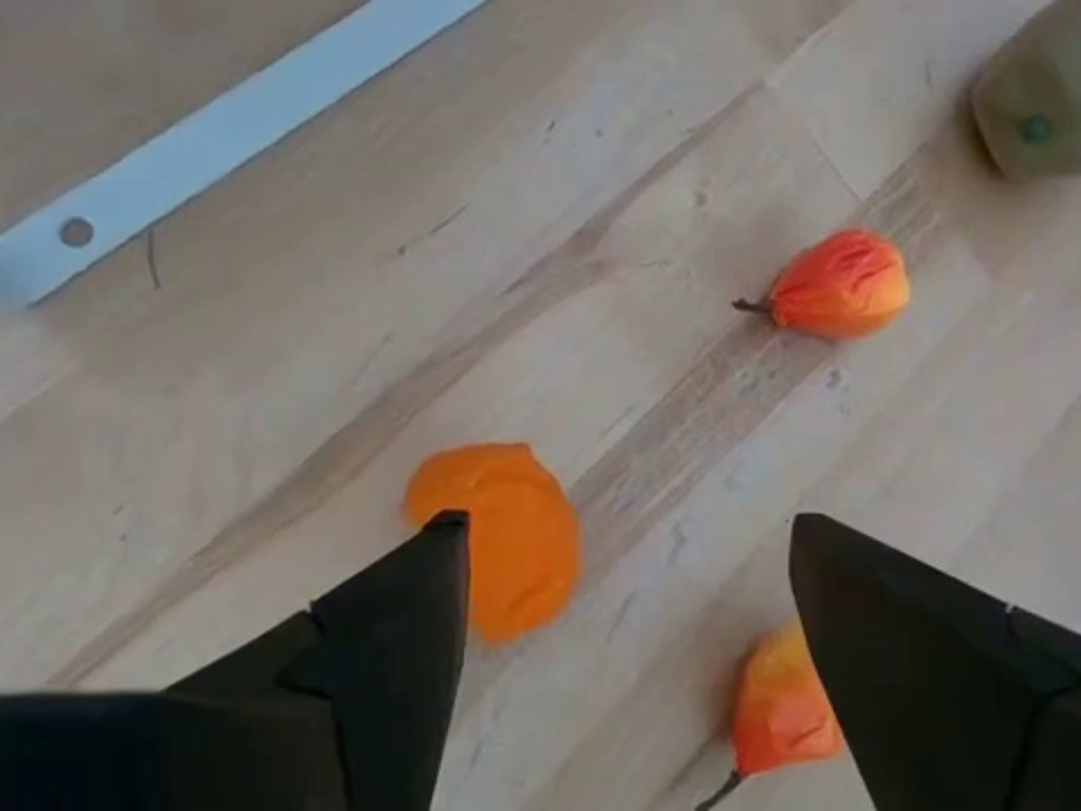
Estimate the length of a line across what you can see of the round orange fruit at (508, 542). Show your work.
Actual size ≈ 4.0 cm
Edge pixels: (450, 448), (553, 615)
Apparent size = √((553 − 450)² + (615 − 448)²) = 196 px
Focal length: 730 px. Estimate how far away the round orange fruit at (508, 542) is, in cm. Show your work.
Depth = focal length × actual size / apparent size = 730 × 4.0 / 196 = 14.9 cm
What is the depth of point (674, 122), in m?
0.197
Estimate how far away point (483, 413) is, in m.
0.176
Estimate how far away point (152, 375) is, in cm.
15.7
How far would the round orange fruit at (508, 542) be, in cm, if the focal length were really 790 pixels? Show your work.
Depth = focal length × actual size / apparent size = 790 × 4.0 / 196 = 16.1 cm
